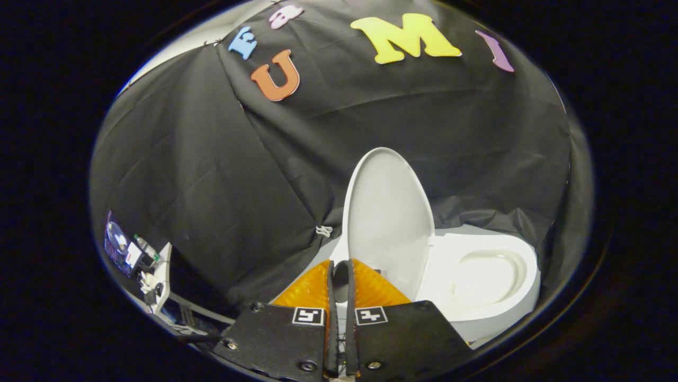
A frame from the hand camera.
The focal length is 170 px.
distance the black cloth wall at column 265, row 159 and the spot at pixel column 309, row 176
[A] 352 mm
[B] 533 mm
A

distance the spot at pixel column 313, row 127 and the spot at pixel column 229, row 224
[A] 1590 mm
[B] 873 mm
B

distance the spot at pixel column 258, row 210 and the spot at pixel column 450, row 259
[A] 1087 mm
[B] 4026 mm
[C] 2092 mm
A

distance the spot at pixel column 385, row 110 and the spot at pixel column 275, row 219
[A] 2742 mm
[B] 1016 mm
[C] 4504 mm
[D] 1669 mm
B

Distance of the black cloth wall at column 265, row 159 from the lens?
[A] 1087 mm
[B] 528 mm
A

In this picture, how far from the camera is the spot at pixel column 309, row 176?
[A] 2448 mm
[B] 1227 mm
B

